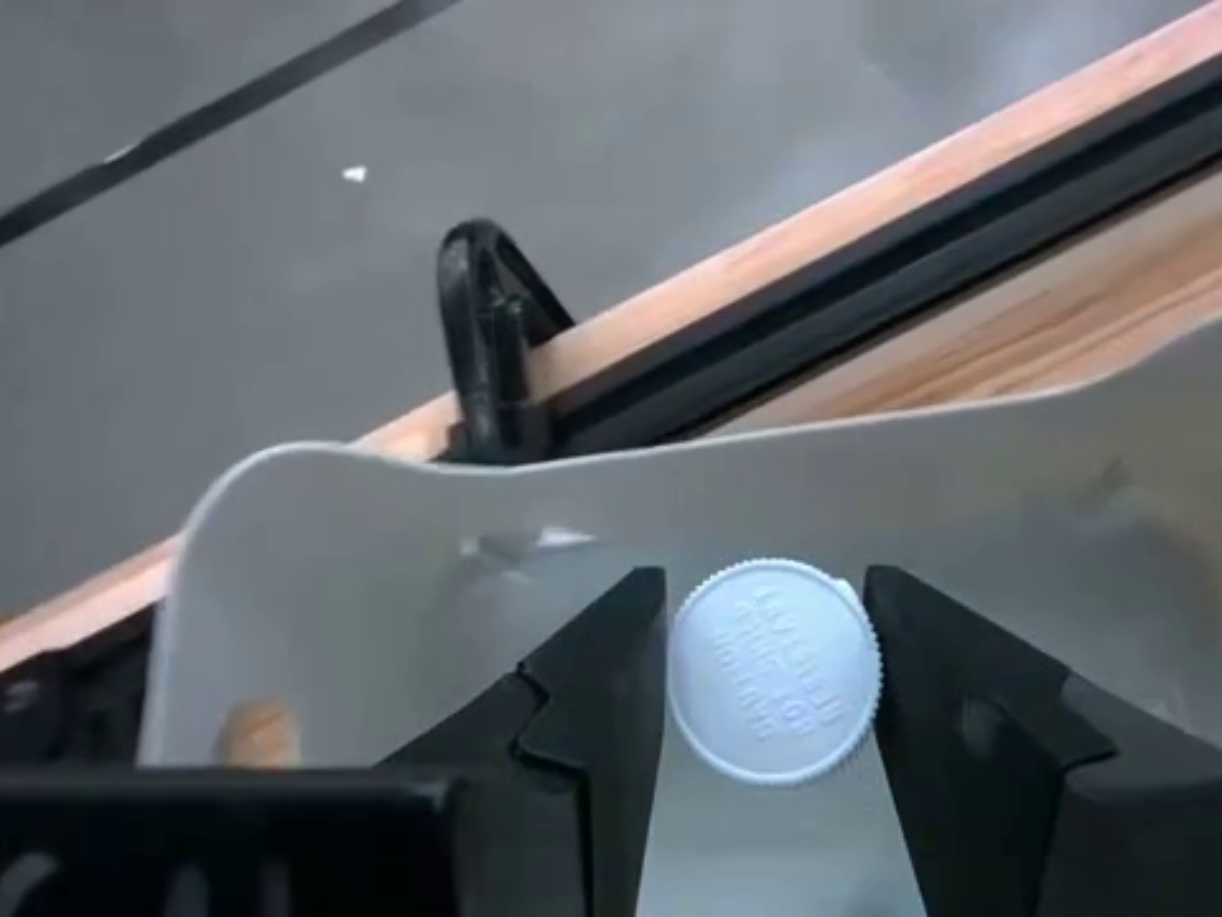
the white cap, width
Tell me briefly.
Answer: Roughly 2.2 cm.
